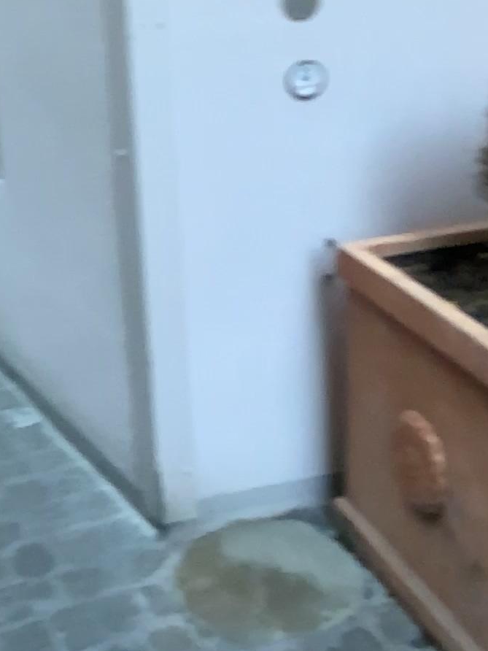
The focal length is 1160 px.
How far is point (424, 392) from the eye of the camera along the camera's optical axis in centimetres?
185

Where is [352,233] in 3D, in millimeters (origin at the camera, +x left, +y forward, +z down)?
(-197, 2127, -168)

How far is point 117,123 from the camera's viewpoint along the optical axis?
6.67ft

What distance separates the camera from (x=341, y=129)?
2065 millimetres

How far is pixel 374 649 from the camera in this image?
6.23 feet

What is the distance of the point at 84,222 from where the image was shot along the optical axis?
2208 mm

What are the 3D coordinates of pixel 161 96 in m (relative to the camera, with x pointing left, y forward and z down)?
(0.14, 1.92, -0.38)

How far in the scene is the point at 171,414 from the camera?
83.5 inches

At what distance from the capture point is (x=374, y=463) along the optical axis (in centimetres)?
209

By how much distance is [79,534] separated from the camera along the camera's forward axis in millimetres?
2217

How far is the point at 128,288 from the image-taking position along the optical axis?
211 cm

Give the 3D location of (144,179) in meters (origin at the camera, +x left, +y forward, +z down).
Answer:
(0.17, 1.94, -0.25)
